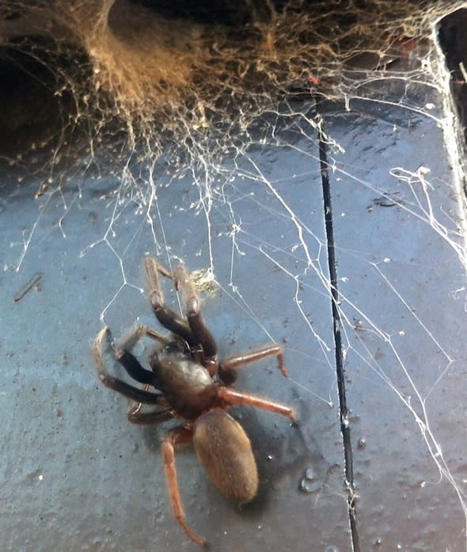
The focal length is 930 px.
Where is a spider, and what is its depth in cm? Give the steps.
Position in the image: (190, 392)
Opposite edges: (145, 259), (237, 504)
Size in pixels = sqrt((237 - 145)**2 + (504 - 259)**2) = 262 px
True size ~ 2.9 cm
Distance = focal length * true size / size in pixels = 930 * 2.9 / 262 = 10.3 cm
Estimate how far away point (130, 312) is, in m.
0.117
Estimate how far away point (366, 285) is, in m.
0.111
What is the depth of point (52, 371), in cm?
11.7
